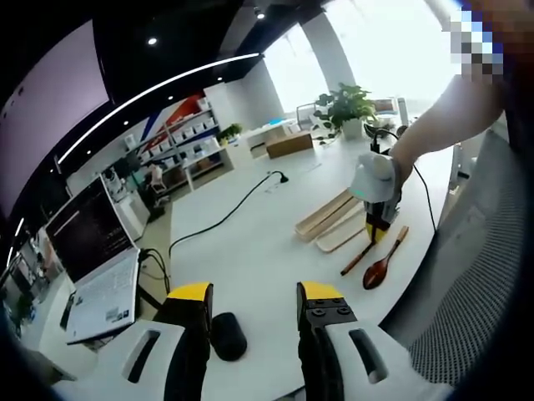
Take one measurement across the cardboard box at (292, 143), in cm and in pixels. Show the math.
Real size ≈ 30.4 cm
Opposite edges: (266, 150), (312, 139)
Size in the image = √((312 − 266)² + (150 − 139)²) = 47 px
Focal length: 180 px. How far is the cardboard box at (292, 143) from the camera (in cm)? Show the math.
Depth = focal length × real size / size in the image = 180 × 30.4 / 47 = 116.4 cm
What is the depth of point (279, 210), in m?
0.58
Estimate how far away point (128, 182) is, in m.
3.32
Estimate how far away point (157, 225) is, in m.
3.11
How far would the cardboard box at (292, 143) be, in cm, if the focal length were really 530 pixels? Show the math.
Depth = focal length × real size / size in the image = 530 × 30.4 / 47 = 342.8 cm
